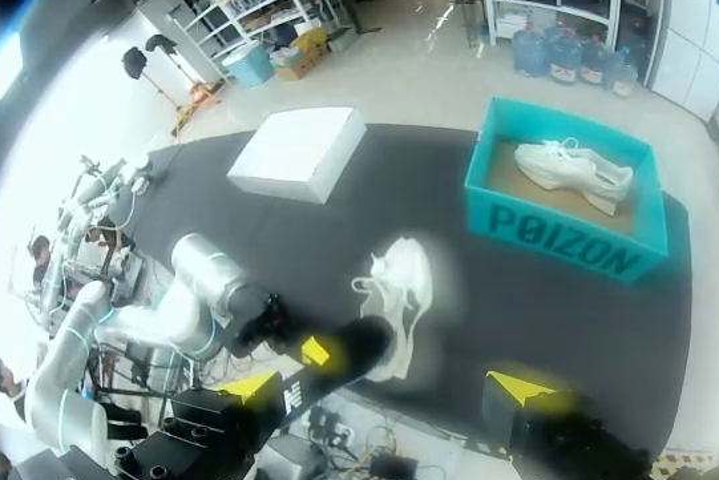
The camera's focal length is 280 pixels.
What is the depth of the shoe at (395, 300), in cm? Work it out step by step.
True size ≈ 24.9 cm
Endpoints: (387, 250), (407, 374)
Size in pixels = √((407 − 387)² + (374 − 250)²) = 126 px
Depth = focal length × true size / size in pixels = 280 × 24.9 / 126 = 55.3 cm
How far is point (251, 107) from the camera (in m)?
2.659
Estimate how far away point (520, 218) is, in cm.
45.9
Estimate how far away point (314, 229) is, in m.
0.708
